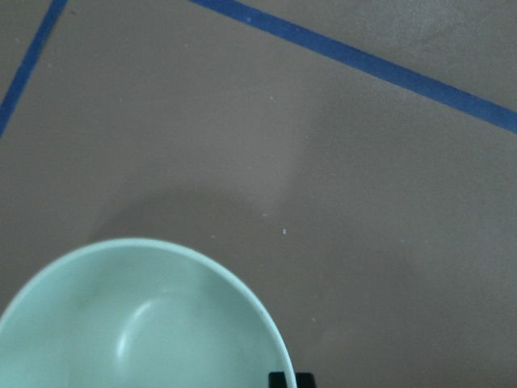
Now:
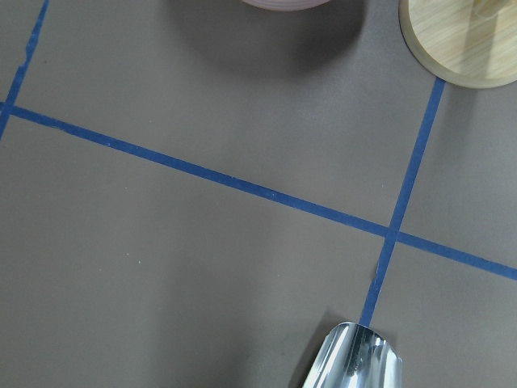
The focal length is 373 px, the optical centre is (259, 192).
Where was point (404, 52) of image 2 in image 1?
out of view
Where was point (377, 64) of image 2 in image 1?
out of view
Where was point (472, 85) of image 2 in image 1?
out of view
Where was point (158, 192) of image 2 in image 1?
[329, 111]
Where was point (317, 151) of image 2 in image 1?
out of view
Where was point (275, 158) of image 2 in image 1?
out of view
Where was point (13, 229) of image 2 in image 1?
[73, 150]
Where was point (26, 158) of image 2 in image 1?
[106, 34]
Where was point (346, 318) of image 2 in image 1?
out of view
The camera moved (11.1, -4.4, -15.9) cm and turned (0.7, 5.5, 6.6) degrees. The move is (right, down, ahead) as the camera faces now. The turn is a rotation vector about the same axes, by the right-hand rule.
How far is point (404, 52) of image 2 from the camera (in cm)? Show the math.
Match in image 1: out of view, so can't triangulate
Depth ≈ 36.4 cm
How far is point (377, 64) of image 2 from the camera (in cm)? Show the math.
Match in image 1: out of view, so can't triangulate
Depth ≈ 36.4 cm
